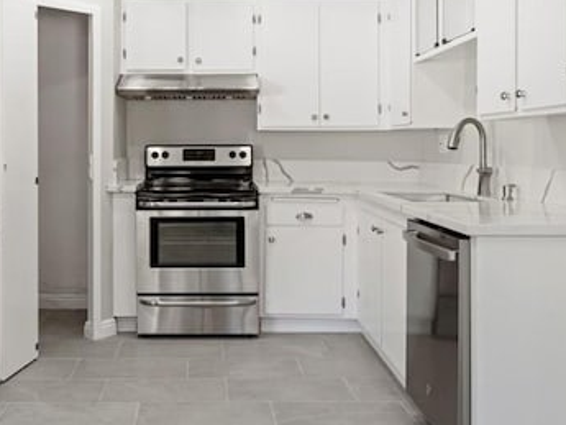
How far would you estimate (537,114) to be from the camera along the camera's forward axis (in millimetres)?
2429

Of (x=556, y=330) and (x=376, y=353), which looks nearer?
(x=556, y=330)

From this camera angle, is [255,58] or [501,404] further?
[255,58]

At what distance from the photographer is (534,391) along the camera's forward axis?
2293mm

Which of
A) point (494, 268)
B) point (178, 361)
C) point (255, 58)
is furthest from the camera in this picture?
point (255, 58)

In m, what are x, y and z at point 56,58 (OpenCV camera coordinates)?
(-1.71, -1.17, 4.54)

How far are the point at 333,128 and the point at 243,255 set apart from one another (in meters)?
1.09

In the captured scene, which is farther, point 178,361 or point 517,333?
point 178,361

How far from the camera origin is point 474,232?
2.22 meters

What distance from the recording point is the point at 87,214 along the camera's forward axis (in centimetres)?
436

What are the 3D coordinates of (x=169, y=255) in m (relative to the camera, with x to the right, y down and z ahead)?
(-0.72, 0.27, 3.96)

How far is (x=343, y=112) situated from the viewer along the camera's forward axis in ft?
14.2

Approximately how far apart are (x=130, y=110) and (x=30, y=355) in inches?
74.8

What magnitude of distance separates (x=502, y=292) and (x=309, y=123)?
2.32m

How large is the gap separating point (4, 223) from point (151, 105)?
1.74 m

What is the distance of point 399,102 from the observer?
13.4 feet

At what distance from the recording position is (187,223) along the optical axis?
3948mm

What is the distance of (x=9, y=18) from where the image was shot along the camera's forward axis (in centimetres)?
298

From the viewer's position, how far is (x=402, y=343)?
3172 millimetres

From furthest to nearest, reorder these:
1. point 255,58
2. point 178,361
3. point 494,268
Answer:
point 255,58 > point 178,361 > point 494,268

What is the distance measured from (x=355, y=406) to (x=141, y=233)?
65.6 inches

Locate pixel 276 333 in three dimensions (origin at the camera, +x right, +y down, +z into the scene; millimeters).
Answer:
(-55, 777, 4188)

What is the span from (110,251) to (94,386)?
106 centimetres
